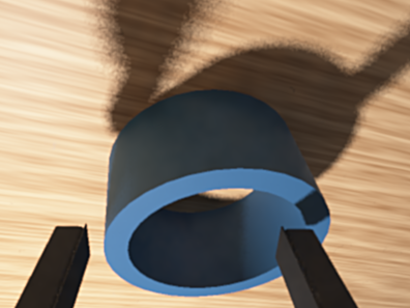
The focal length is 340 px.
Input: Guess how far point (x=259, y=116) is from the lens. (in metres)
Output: ~0.145 metres
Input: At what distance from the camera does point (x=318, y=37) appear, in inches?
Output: ~5.6 inches
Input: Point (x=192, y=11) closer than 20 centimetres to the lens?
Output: yes
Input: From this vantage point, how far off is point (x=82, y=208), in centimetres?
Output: ~19.0 centimetres
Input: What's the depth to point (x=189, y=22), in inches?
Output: ~5.1 inches
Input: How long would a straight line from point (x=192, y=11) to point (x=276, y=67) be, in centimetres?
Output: ~4.4 centimetres
